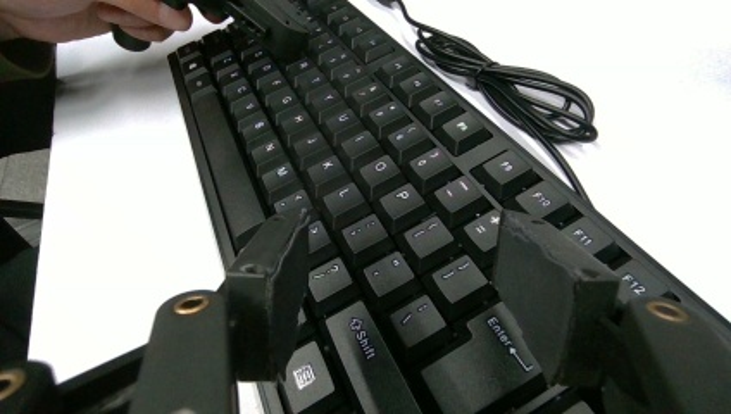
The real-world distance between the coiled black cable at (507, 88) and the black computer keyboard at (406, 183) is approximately 83 millimetres.
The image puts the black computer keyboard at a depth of 155 millimetres.
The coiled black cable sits 190 millimetres from the camera.
